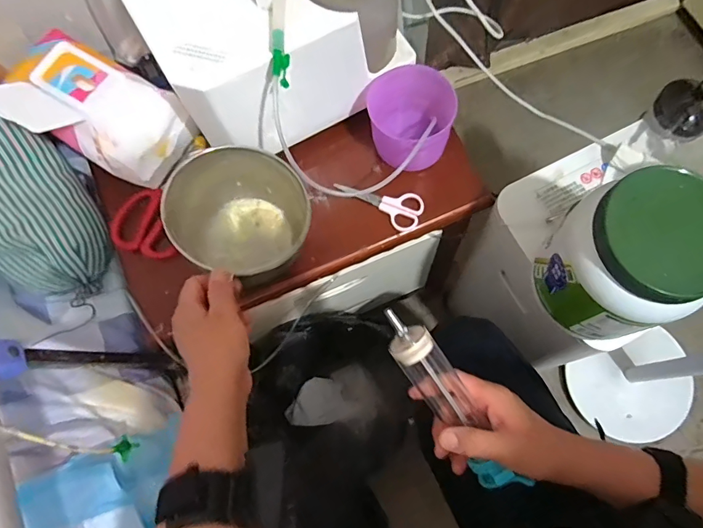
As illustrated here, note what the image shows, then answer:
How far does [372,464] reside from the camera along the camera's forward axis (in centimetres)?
65.1

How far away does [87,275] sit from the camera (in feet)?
1.948

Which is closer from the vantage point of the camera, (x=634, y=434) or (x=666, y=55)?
(x=634, y=434)

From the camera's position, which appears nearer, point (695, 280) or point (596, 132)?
point (695, 280)

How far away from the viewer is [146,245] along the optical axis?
0.570 meters

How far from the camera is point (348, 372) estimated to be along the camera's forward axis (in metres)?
0.826

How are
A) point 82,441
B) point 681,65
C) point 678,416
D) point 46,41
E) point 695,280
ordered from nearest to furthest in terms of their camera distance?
1. point 695,280
2. point 82,441
3. point 46,41
4. point 678,416
5. point 681,65

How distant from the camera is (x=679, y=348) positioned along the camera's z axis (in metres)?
0.813

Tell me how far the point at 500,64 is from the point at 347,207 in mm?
762

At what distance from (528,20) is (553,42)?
0.149 m

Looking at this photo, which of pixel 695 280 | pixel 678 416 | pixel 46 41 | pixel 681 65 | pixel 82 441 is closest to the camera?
pixel 695 280

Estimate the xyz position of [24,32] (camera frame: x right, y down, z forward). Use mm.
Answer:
(-386, -274, 592)

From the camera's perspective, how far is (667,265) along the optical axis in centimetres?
32.4

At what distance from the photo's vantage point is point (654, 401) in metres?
0.803

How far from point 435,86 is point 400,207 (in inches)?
6.09

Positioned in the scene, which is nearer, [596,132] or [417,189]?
[417,189]

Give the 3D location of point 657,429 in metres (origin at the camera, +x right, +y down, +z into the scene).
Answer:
(0.639, 0.344, 0.801)

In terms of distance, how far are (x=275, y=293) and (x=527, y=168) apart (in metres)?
0.793

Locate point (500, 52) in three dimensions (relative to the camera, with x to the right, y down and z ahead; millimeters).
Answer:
(388, -535, 1102)

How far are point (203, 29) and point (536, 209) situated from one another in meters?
0.415

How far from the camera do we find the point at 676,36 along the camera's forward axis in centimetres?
93.4

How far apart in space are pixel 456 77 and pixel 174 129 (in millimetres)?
766

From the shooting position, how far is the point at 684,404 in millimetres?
769
